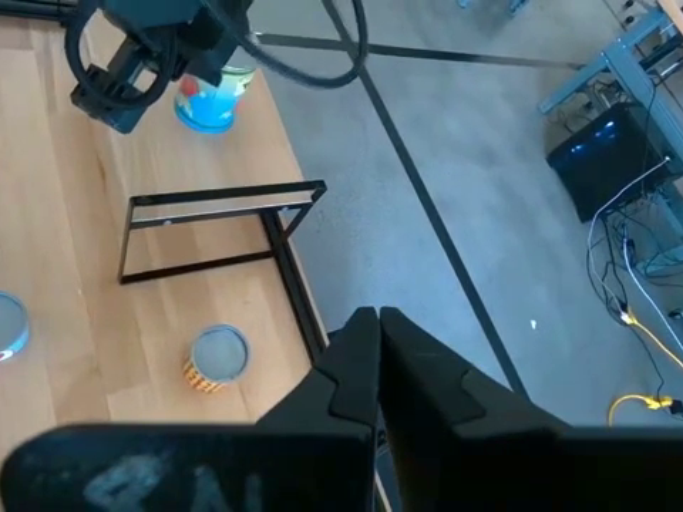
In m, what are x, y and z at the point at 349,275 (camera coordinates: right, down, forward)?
(0.027, 0.071, 1.724)

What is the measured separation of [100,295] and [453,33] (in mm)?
2904

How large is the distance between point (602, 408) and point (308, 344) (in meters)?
1.99

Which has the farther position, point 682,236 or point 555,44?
point 555,44

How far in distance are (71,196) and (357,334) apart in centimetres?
57.1

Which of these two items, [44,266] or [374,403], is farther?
[44,266]

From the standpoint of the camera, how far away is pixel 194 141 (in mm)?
484

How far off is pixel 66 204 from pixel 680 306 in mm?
3235

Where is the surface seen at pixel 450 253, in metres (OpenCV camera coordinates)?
(0.474, -0.010, 2.032)

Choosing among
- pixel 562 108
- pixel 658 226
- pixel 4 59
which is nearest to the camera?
pixel 4 59

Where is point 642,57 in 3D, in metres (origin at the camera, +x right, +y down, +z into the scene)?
(1.648, -1.089, 2.552)

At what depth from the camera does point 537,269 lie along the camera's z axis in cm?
227.8

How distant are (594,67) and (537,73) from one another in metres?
0.56

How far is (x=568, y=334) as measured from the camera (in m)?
2.18

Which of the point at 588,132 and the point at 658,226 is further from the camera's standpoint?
the point at 658,226

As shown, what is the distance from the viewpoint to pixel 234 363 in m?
0.50

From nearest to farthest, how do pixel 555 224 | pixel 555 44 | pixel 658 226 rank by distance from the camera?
1. pixel 555 224
2. pixel 658 226
3. pixel 555 44

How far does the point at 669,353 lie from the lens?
2.50 m

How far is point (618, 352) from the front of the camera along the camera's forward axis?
2.30 metres

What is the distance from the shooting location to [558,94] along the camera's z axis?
9.311 feet

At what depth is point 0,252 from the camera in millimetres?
481

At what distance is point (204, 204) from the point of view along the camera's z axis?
431mm

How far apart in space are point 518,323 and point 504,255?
336mm
